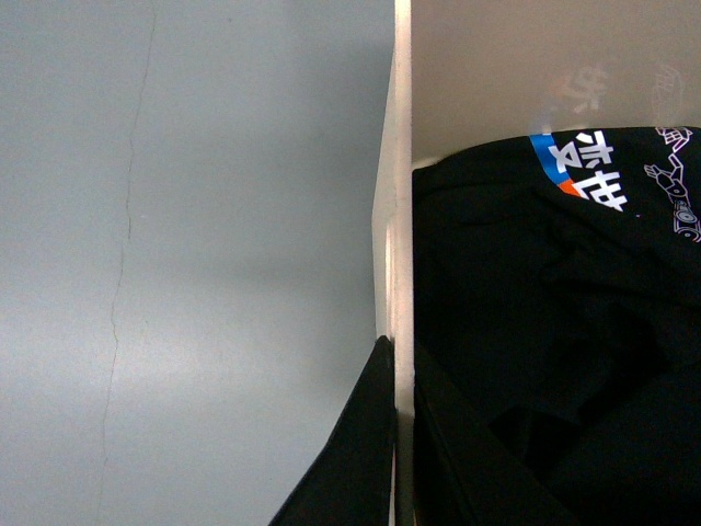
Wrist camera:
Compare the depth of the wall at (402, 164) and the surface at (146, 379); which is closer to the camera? The wall at (402, 164)
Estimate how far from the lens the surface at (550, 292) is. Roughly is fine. Approx. 26 cm
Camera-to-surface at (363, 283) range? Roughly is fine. Approx. 29 cm
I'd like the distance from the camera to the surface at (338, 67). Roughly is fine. Approx. 31 cm
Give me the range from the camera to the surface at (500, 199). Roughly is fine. Approx. 27 cm
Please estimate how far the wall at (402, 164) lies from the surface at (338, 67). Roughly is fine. Approx. 26 cm
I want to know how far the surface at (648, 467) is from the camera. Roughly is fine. Approx. 23 cm
